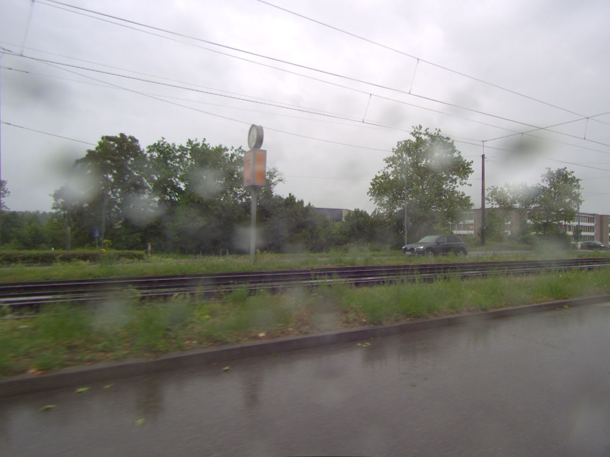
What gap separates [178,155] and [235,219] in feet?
34.5

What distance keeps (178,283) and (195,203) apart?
3291 centimetres

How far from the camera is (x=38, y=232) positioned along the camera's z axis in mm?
41125

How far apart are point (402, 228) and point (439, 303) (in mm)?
38632

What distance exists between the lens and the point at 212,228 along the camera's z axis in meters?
37.7

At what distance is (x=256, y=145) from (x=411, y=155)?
2987 centimetres

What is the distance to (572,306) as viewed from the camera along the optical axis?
7.65m

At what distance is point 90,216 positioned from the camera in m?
38.0

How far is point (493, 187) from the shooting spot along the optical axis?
48596 mm

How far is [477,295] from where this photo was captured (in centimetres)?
663

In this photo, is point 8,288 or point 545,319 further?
point 8,288

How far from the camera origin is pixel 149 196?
43.0 meters

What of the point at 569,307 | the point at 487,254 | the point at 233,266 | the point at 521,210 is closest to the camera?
the point at 569,307

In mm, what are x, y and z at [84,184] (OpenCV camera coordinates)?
(-20103, -3860, 35831)

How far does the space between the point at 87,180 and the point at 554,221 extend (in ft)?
191

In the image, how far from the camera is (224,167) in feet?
127

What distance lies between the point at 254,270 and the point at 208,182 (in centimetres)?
2557

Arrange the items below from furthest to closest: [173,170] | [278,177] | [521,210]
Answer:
1. [521,210]
2. [173,170]
3. [278,177]

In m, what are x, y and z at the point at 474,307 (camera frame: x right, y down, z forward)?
(3.01, 1.35, 6.49)

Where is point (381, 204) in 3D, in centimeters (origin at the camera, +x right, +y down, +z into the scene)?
(882, -266, 4274)

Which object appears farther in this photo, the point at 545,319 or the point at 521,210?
the point at 521,210

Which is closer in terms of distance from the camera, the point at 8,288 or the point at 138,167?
the point at 8,288

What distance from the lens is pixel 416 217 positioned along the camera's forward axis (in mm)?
39669
